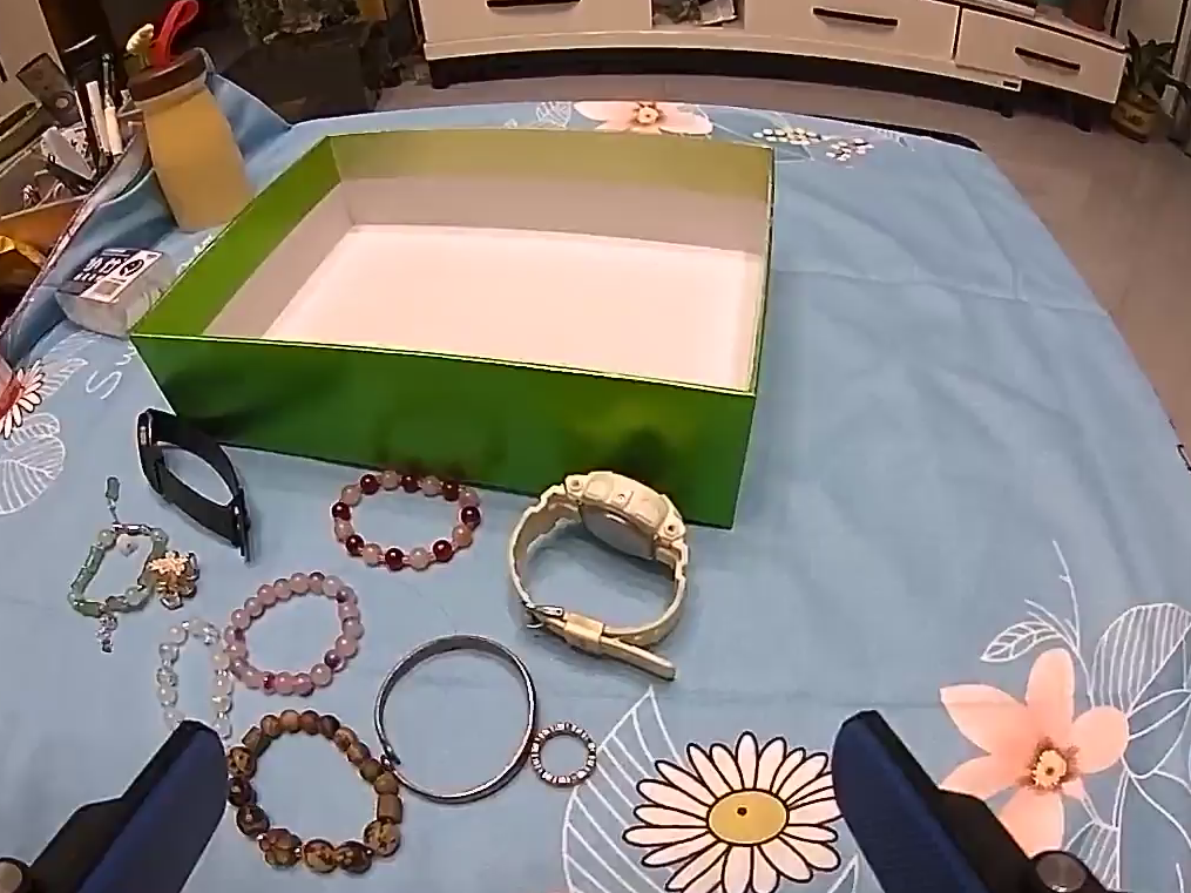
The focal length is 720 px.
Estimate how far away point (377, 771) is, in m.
0.234
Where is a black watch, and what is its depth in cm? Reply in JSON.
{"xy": [157, 427], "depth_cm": 32.8}
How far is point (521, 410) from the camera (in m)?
0.263
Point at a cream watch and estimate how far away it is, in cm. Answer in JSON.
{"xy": [620, 512], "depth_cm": 25.1}
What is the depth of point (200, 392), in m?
0.313
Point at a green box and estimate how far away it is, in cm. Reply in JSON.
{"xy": [471, 242], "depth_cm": 42.6}
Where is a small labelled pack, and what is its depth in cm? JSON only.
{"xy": [112, 290], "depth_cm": 40.5}
